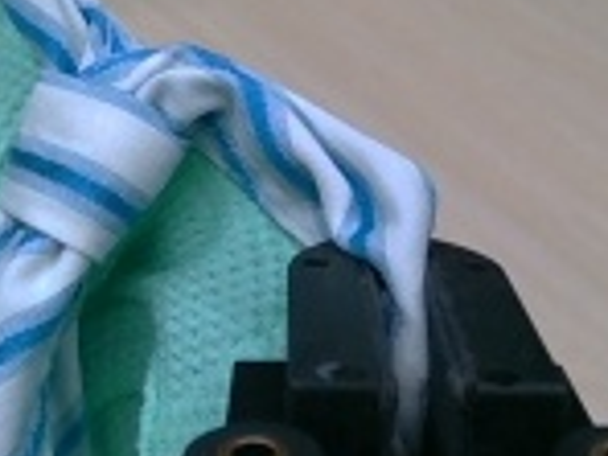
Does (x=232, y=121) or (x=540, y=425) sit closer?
(x=540, y=425)

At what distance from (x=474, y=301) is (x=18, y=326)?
1.83 inches

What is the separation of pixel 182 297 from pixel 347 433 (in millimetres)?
36

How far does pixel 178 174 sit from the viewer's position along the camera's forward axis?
0.335 feet

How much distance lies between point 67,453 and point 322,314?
0.04 meters

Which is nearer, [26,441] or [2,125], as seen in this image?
[26,441]

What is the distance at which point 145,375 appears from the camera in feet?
0.35

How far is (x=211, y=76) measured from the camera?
0.309 ft

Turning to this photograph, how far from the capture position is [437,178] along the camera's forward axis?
1.028 ft

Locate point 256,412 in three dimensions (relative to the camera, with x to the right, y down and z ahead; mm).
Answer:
(-4, 16, 78)

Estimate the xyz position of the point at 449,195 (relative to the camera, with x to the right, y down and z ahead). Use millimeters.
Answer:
(50, -11, 308)

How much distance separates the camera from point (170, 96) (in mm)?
94

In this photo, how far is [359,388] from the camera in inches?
2.81

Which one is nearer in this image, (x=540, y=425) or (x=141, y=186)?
(x=540, y=425)

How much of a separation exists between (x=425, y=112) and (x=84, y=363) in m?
0.25

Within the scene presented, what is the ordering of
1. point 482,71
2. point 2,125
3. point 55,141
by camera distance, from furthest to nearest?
point 482,71 > point 2,125 > point 55,141

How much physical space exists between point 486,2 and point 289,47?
0.352 feet

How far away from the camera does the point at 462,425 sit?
0.236 feet

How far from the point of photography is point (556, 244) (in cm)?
29.9

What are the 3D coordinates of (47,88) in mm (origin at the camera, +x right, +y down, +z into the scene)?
(-27, -15, 94)

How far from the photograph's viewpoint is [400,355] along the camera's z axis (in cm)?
8.8

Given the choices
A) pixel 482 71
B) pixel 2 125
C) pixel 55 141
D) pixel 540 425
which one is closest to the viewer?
pixel 540 425

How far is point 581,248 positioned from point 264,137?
0.23m
